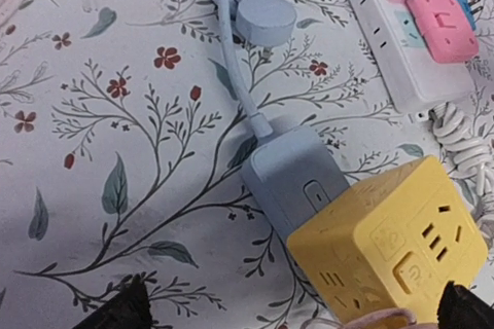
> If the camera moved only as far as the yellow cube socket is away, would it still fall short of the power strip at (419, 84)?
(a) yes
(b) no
a
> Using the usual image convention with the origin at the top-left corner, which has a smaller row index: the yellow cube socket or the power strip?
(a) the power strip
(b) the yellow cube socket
a
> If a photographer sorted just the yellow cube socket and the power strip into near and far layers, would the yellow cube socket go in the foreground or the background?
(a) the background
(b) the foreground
b
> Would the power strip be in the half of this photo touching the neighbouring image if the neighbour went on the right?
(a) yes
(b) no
a
